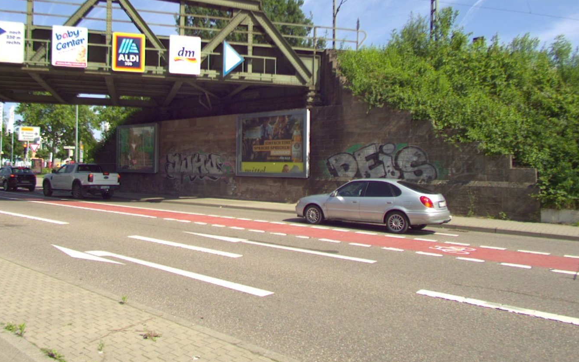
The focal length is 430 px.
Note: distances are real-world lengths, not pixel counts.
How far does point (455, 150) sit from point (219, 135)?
35.7 ft

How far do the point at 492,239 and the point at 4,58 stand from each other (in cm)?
1657

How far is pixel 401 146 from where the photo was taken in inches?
647

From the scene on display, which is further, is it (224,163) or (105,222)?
(224,163)

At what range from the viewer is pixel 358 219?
1217cm

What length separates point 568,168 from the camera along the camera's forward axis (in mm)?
13864

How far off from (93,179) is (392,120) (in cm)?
1400

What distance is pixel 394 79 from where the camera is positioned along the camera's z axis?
57.0 feet

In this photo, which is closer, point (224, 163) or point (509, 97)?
point (509, 97)

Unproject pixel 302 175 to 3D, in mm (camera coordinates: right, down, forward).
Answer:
(494, -225, 18311)

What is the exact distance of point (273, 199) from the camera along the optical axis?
19529 millimetres

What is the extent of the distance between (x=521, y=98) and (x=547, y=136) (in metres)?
2.63

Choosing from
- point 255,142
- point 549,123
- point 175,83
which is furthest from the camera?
point 255,142

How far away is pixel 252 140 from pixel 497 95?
32.6 feet

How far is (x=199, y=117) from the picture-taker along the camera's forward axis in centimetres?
2465

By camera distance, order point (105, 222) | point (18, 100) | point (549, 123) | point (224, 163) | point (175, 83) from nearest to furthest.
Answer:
point (105, 222) → point (549, 123) → point (175, 83) → point (224, 163) → point (18, 100)

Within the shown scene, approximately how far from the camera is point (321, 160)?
18.2 meters

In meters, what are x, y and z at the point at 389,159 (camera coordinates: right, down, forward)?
(3.64, -0.80, 16.66)

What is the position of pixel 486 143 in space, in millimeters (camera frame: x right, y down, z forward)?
(6424, -1217, 15229)

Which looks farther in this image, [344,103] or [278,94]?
[278,94]

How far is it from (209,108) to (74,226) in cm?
1252

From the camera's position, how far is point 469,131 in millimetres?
15455

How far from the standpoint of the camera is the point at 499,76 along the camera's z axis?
1829 centimetres
